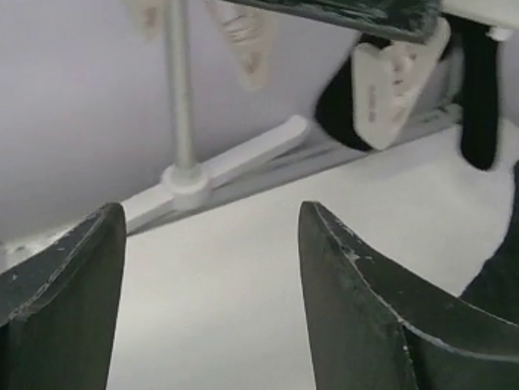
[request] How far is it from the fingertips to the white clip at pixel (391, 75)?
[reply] 71 millimeters.
